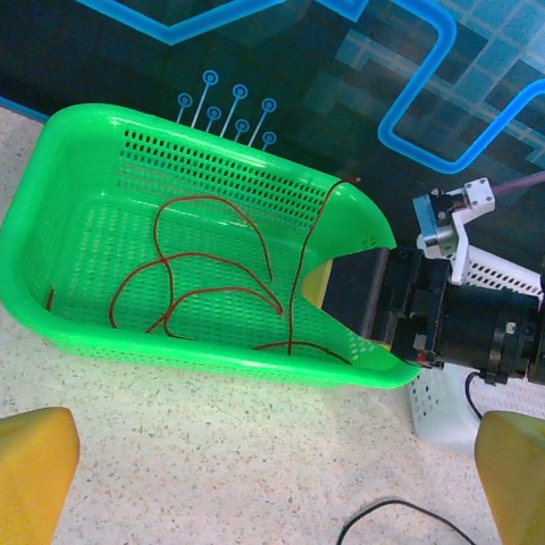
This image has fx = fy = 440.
Picture the gripper moving 60 cm forward the way it points: would its fingertips end up past the green basket @ (106,165)?
=> Yes.
Which direction, right or left, would a robot push the green basket @ (106,165) to get it to the white basket @ (444,419)?
=> Right.
Quick check: if the gripper pushes 14 cm straight ahead, do the fingertips stop short of the white basket @ (444,419)?
=> Yes.
Judging by the image, which way, down or up, should the green basket @ (106,165) go to reach the white basket @ (444,419)?
=> Down.
